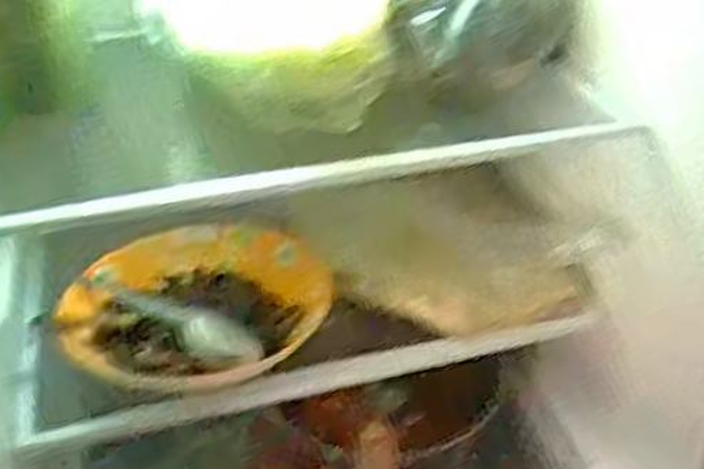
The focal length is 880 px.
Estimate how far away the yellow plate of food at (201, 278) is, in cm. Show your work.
Opposite edges: (56, 334), (334, 285)
True size: about 20.4 cm
Apparent size = sqrt((334 - 56)^2 + (334 - 285)^2) = 282 px
Depth = focal length * true size / apparent size = 880 * 20.4 / 282 = 63.7 cm
